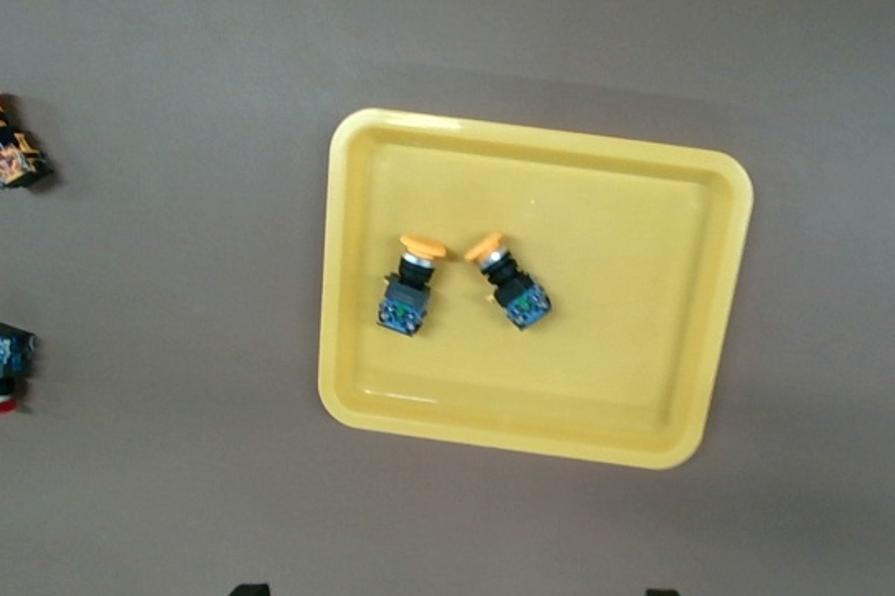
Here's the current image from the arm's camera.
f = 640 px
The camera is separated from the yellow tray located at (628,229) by 52.7 centimetres.
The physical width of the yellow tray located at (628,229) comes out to 32.8 centimetres.
